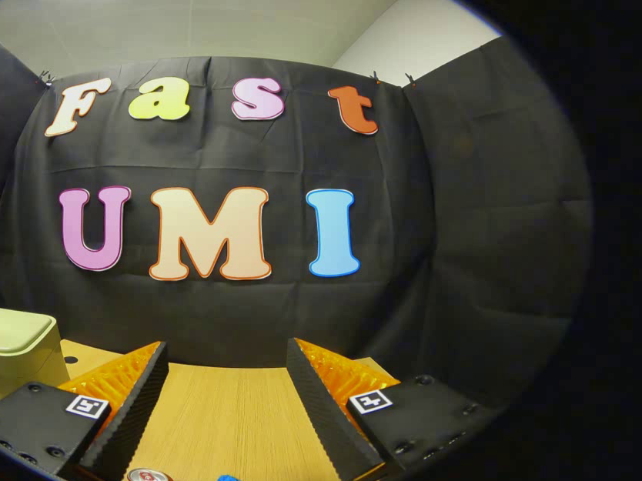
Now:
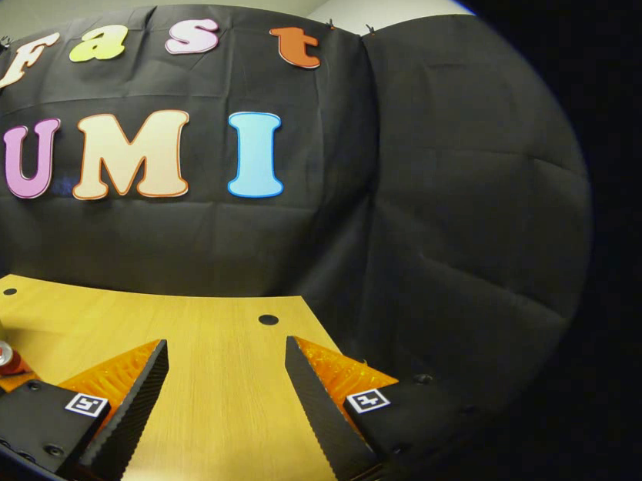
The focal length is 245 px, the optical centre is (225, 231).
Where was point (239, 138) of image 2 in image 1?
[318, 218]
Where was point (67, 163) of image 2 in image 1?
[139, 238]
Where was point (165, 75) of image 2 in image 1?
[238, 146]
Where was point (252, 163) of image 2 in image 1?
[331, 243]
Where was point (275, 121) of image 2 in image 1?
[349, 197]
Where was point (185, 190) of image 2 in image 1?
[269, 272]
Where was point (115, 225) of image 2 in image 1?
[195, 305]
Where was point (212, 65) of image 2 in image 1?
[282, 134]
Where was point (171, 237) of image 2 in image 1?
[255, 317]
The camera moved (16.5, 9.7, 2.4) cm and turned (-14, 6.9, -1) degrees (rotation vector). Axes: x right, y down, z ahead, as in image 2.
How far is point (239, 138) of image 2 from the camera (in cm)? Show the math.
Match in image 1: (318, 218)
Lens distortion: too large to triangulate
Depth by eye ~ 71.2 cm
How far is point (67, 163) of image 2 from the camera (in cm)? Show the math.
Match in image 1: (139, 238)
Lens distortion: too large to triangulate
Depth by eye ~ 65.6 cm
